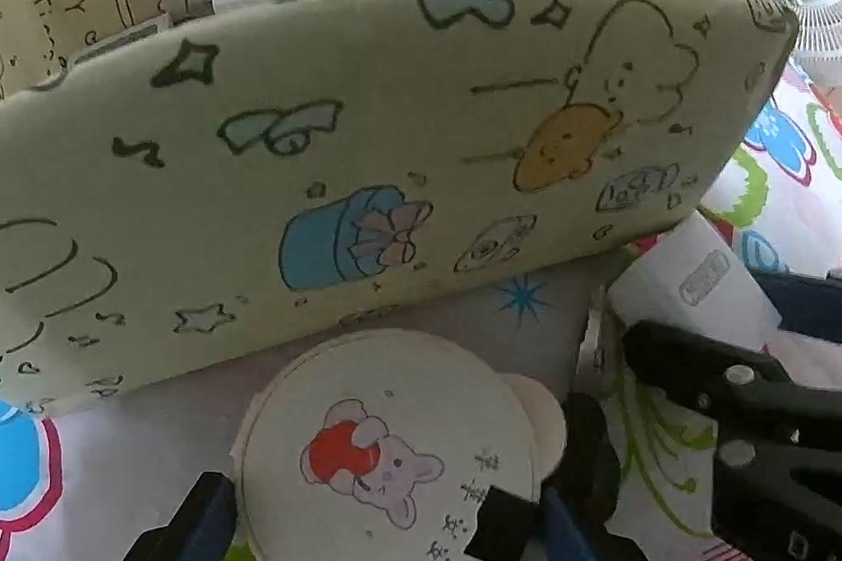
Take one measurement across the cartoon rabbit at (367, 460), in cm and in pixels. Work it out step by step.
Actual size ≈ 2.7 cm
Edge pixels: (317, 432), (414, 487)
Size in pixels = sqrt((414 - 317)^2 + (487 - 432)^2) = 112 px
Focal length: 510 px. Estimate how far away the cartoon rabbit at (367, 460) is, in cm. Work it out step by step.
Depth = focal length * actual size / size in pixels = 510 * 2.7 / 112 = 12.3 cm
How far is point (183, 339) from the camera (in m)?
0.105
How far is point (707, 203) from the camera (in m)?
0.164
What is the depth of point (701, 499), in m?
0.128
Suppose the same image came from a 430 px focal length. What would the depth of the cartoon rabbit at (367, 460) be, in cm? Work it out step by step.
Depth = focal length * actual size / size in pixels = 430 * 2.7 / 112 = 10.4 cm
